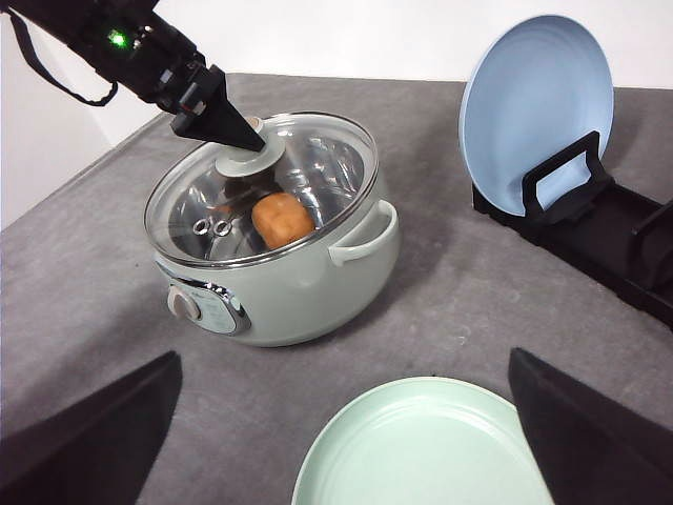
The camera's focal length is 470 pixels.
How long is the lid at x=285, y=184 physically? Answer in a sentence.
Judging from the image, the lid at x=285, y=184 is about 23.4 cm long.
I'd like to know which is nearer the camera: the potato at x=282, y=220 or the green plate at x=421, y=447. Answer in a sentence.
In the depth comparison of the potato at x=282, y=220 and the green plate at x=421, y=447, the closer one is the green plate.
